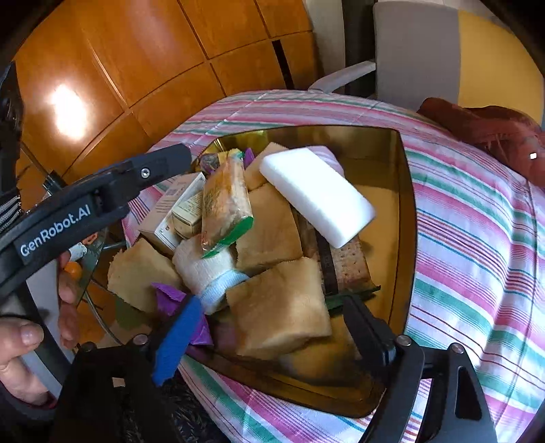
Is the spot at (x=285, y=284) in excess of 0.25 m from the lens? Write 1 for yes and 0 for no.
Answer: 0
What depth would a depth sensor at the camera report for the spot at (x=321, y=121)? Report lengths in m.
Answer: 0.331
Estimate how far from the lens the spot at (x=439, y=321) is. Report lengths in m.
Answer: 0.122
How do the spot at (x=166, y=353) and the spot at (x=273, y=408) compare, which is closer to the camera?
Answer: spot at (x=166, y=353)
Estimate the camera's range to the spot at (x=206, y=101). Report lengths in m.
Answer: 0.717
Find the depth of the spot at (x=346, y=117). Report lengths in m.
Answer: 0.316
